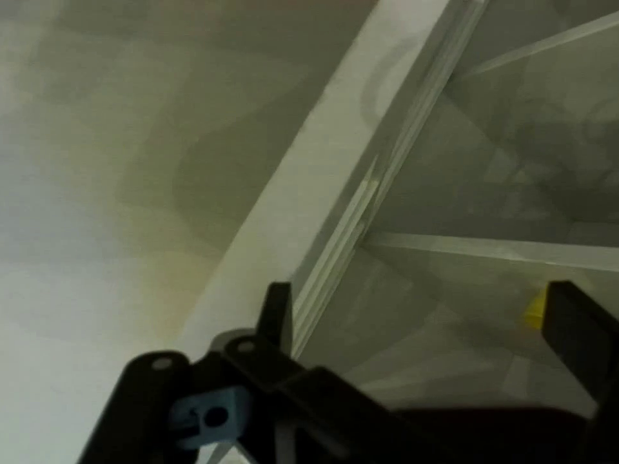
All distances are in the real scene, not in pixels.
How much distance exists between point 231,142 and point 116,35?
0.178m

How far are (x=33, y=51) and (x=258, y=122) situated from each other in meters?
0.260

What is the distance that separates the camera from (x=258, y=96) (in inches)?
25.24

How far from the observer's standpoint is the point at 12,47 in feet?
1.706

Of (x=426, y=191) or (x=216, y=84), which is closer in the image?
(x=216, y=84)

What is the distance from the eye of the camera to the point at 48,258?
21.39 inches

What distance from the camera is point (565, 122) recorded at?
0.655 m

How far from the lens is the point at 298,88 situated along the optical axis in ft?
2.182

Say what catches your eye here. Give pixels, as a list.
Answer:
- pale frame post (296, 193)

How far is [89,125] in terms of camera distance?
555mm

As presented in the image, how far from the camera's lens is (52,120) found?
53.9 centimetres

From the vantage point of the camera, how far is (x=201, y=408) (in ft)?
0.363

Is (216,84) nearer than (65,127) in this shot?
No

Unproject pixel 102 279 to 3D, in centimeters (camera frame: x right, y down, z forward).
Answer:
(-24.3, 5.6, 56.8)

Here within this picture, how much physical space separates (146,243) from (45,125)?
6.60 inches

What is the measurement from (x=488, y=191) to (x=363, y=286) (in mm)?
301

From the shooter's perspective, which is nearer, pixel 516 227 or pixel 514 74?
pixel 514 74

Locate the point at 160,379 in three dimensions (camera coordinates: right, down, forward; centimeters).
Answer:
(-3.2, 3.2, 10.2)
